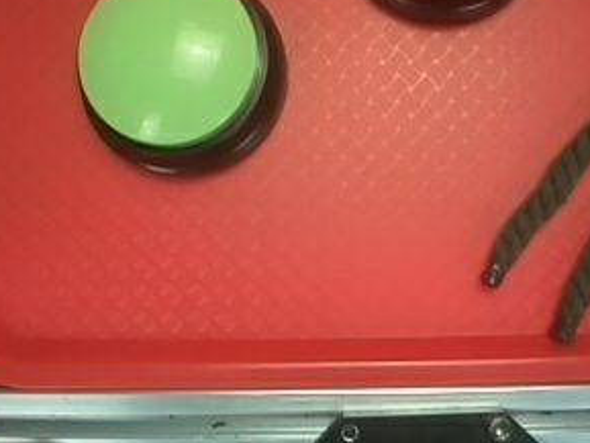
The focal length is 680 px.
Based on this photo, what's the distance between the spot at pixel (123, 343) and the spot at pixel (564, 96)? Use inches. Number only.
8.5
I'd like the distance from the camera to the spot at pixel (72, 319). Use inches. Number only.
11.6
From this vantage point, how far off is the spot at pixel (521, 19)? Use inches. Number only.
11.2
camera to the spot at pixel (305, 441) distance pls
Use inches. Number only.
11.1
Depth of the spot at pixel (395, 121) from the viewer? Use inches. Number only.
11.3
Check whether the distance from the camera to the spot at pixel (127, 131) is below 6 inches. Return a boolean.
false
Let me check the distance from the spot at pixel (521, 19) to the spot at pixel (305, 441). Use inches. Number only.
8.0
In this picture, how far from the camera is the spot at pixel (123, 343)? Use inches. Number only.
11.5
